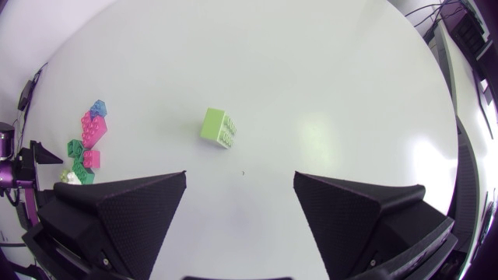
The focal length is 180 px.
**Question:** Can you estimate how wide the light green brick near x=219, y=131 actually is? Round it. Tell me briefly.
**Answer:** The estimated width of the light green brick near x=219, y=131 is 0.03 meters.

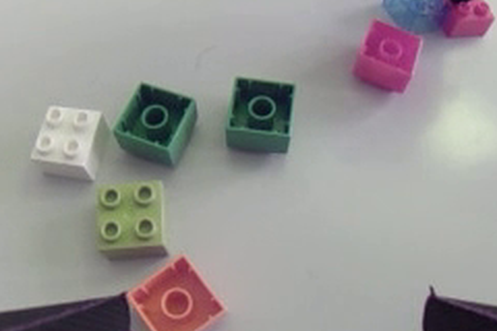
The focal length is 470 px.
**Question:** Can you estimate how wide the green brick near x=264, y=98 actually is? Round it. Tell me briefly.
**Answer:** The estimated width of the green brick near x=264, y=98 is 0.03 meters.

